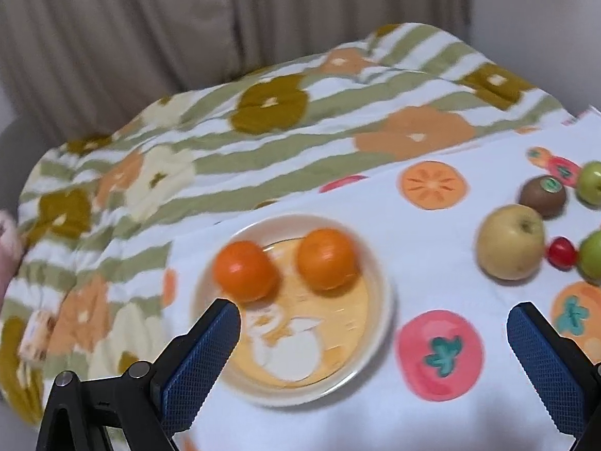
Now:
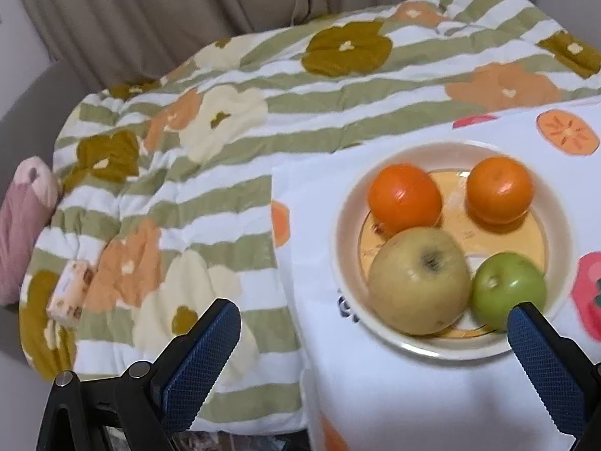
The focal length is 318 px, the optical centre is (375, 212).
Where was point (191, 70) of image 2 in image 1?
[139, 127]
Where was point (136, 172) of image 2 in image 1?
[88, 229]
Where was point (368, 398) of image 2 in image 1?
[219, 428]
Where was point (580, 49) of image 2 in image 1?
[502, 80]
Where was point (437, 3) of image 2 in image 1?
[365, 47]
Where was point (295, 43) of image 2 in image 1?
[226, 100]
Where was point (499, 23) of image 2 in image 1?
[422, 63]
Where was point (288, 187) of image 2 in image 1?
[181, 255]
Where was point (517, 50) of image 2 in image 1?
[433, 90]
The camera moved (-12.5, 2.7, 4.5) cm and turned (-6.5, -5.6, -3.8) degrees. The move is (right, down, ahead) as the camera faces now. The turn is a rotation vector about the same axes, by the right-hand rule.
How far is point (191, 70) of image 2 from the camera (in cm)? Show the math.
Same point in image 1: (139, 127)
Lens distortion: too large to triangulate
Depth by eye ≈ 98.0 cm
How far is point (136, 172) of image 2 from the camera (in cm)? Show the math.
Same point in image 1: (88, 229)
Lens distortion: too large to triangulate
Depth by eye ≈ 66.6 cm
